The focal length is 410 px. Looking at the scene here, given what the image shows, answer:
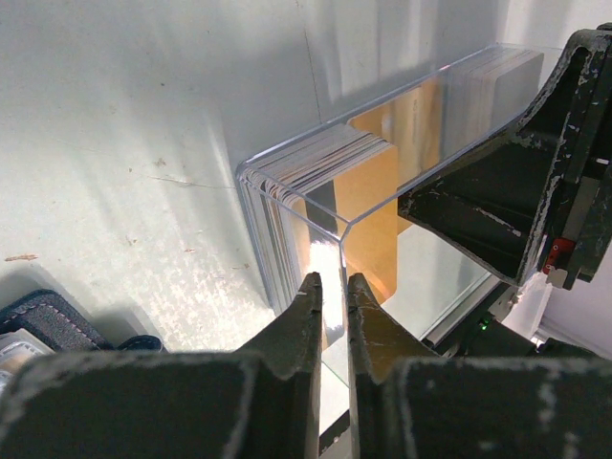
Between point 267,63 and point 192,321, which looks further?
point 192,321

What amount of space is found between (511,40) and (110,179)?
0.832ft

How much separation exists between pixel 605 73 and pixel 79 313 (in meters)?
0.190

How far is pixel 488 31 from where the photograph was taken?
0.770ft

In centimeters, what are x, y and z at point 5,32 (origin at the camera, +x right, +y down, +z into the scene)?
(-7.2, -4.7, 10.5)

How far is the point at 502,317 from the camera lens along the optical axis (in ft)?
1.585

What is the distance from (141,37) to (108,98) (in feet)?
0.066

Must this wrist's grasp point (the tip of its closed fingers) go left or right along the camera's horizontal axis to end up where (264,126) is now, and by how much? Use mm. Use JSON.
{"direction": "left", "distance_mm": 27}

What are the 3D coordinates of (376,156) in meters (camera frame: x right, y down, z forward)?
(0.028, -0.029, 0.159)

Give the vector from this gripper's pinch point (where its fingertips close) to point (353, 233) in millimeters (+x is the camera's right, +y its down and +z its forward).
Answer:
(8, -18, 15)

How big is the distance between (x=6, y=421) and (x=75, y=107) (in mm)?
108

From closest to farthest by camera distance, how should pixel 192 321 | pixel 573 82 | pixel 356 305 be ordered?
pixel 356 305, pixel 573 82, pixel 192 321

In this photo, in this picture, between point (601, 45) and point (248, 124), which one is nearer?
point (601, 45)

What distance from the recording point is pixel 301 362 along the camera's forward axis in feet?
0.237

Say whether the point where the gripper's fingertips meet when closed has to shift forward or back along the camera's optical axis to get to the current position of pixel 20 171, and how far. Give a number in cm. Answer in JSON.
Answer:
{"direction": "back", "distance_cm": 3.0}

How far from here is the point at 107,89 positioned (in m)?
0.124

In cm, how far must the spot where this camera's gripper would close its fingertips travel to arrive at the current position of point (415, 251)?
15.7

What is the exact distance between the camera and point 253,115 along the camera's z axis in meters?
0.158

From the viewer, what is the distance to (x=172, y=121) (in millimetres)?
140

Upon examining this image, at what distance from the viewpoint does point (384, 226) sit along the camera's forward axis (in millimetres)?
179

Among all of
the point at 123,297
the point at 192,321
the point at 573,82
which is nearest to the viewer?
the point at 573,82

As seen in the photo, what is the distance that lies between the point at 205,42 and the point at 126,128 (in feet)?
0.122

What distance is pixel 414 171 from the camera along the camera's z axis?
0.234 m

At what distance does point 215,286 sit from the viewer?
0.182 m

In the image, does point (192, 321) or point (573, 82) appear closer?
point (573, 82)

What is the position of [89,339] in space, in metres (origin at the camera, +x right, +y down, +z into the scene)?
(-0.074, 0.038, 0.146)
